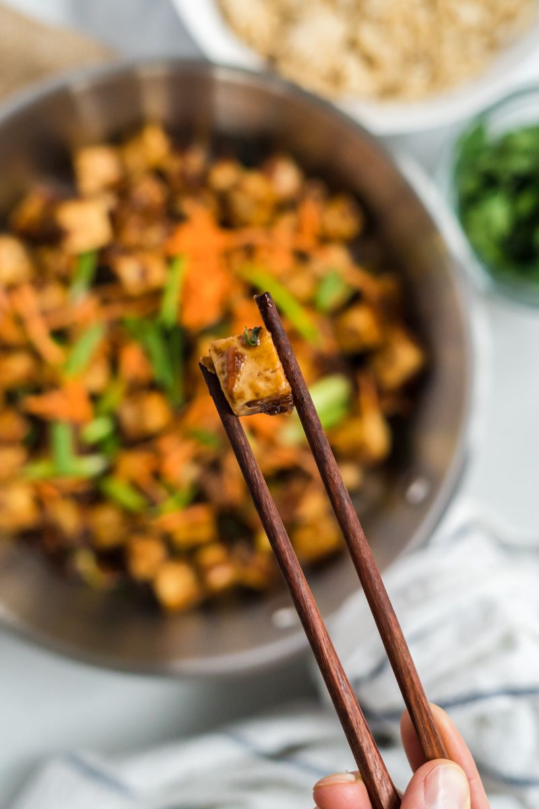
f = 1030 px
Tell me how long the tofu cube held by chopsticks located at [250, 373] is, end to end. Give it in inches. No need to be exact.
1 in
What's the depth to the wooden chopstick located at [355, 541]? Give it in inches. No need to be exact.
12 in
